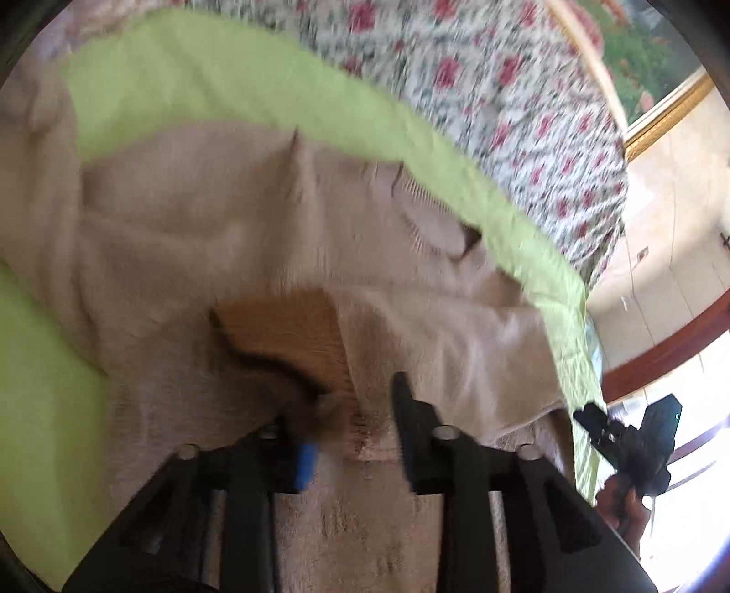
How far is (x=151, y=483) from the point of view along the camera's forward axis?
0.049 m

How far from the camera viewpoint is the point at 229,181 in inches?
5.97

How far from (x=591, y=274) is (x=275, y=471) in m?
1.077

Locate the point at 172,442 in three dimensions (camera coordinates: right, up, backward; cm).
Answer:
(-7.6, -5.5, -8.4)

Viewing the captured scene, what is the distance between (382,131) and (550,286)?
513 mm

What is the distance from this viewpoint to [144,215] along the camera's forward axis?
11.2cm

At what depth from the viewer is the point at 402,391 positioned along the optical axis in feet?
0.339

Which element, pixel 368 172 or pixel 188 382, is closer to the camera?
pixel 188 382

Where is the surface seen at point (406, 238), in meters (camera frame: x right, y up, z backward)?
(0.041, 0.063, -0.251)

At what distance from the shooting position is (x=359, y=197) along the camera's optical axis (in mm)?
225

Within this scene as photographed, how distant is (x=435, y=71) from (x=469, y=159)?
16.8 cm

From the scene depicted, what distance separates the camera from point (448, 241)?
0.309 metres

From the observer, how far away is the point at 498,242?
41.4cm

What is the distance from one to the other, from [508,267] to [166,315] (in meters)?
0.458

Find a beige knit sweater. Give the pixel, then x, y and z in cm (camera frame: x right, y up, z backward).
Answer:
[191, 219], at (-9.4, 4.8, -12.9)

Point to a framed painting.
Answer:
(647, 68)

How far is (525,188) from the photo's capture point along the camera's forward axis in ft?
1.574

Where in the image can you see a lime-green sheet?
[191, 86]

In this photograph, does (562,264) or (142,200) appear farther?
(562,264)

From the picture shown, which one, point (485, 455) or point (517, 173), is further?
point (517, 173)

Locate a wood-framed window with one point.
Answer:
[675, 365]
